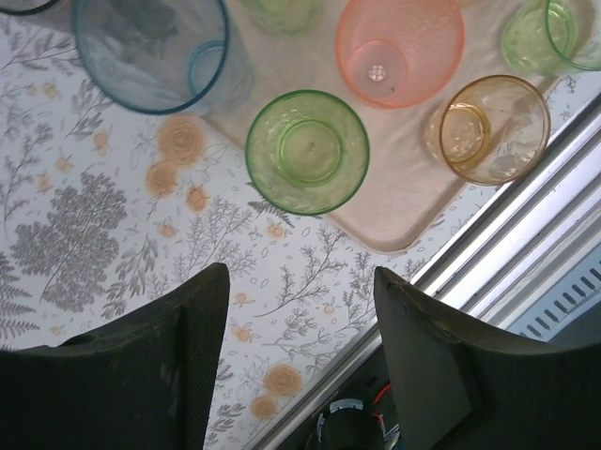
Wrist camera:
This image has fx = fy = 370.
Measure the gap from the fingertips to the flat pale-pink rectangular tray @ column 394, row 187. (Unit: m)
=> About 0.214 metres.
